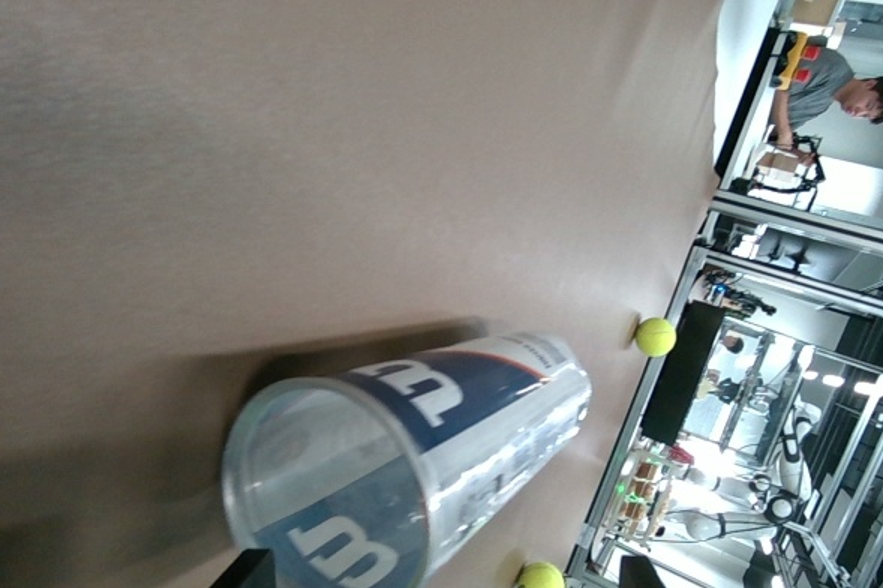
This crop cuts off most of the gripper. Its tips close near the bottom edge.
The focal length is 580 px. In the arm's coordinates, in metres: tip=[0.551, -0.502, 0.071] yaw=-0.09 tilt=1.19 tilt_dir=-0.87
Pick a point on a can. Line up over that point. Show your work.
Can: pixel (365, 473)
Going straight down, the gripper lands at: (418, 570)
Offset right in the image ≈ 0.028 m (measured in the arm's xy plane; from this camera angle, the point appears left of the landing spot)
Offset up in the image ≈ -0.017 m (measured in the arm's xy plane; from this camera angle, the point appears above the landing spot)
Image right, in the arm's axes = (cos(yaw), sin(yaw)) = (cos(-0.09), sin(-0.09)) = (0.996, -0.090)
Image up, in the arm's axes = (-sin(yaw), cos(yaw)) = (0.090, 0.996)
Move = offset right × image right + offset up × image up = 0.028 × (0.996, -0.090) + (-0.017) × (0.090, 0.996) = (0.026, -0.019) m
Goal = tip + move = (0.551, -0.502) + (0.026, -0.019) = (0.577, -0.521) m
Distance to move = √(0.026² + (-0.019)²) = 0.032 m
Lined up before moving (within 0.02 m)? 0.032 ≥ 0.02, so no
